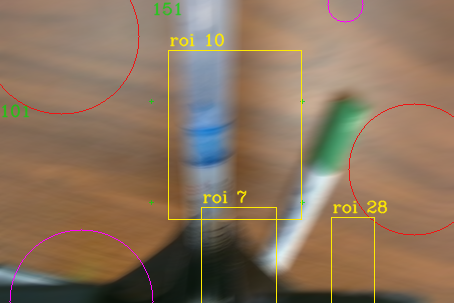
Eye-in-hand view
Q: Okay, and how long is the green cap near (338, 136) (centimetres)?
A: 3 cm
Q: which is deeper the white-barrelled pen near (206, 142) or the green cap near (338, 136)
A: the green cap
